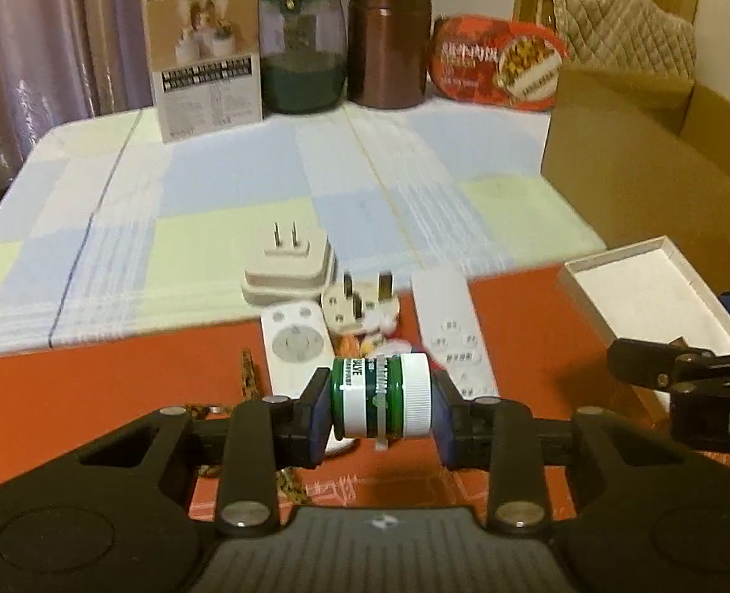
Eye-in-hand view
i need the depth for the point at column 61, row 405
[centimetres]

Around 25.7 cm.

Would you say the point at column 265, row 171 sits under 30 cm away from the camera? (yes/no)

No.

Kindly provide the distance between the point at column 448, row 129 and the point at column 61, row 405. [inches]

~19.9 in

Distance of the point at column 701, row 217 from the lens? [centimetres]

Estimated at 26.0 cm.

